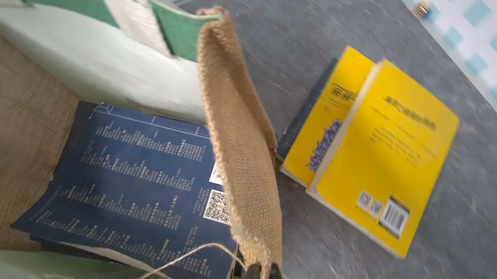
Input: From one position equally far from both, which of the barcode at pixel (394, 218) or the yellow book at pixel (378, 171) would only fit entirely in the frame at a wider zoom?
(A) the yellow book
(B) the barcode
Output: A
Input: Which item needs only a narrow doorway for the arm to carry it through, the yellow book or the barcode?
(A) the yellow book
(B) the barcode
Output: B
